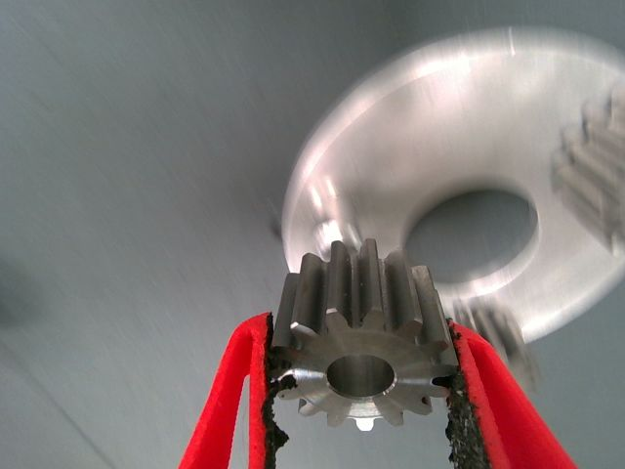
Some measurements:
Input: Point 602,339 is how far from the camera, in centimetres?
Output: 19.3 cm
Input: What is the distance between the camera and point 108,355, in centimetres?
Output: 19.2 cm
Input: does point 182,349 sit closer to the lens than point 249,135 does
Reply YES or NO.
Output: NO
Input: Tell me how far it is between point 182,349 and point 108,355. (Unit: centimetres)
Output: 3.8 cm
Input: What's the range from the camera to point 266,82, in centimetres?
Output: 11.7 cm
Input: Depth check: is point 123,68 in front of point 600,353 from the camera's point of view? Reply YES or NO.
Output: YES
